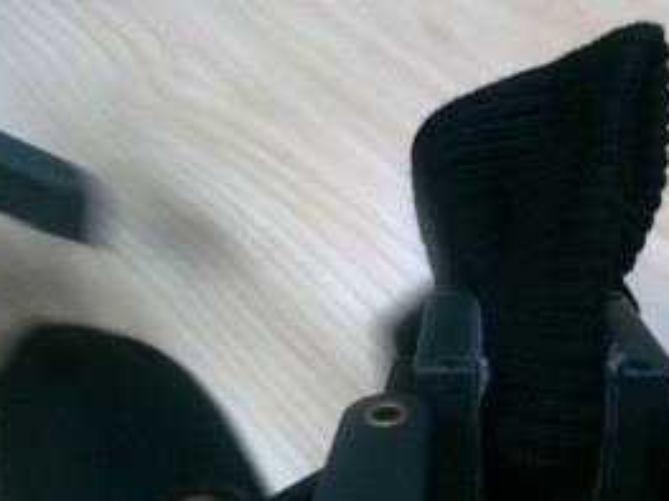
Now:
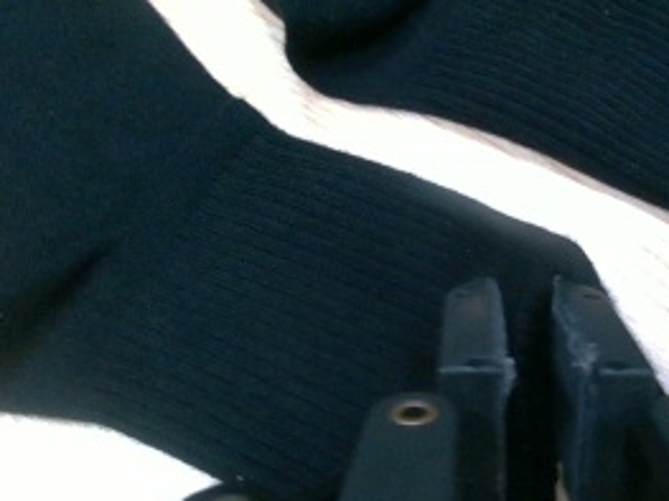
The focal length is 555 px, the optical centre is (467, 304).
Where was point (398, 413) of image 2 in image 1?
on the gripper
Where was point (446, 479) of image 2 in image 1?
on the gripper
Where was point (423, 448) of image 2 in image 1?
on the gripper
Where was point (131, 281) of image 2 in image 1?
out of view
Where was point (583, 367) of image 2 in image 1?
on the gripper
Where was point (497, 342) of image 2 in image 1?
on the gripper
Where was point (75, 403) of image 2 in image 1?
out of view
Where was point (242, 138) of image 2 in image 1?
out of view
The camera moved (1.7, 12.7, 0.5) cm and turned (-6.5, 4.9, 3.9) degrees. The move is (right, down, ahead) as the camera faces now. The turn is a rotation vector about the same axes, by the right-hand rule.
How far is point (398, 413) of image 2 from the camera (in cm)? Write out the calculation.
Same point in image 1: it moves with the camera, so can't triangulate
Estimated depth ~ 7.0 cm
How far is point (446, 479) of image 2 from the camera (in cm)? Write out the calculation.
Same point in image 1: it moves with the camera, so can't triangulate
Estimated depth ~ 5.9 cm
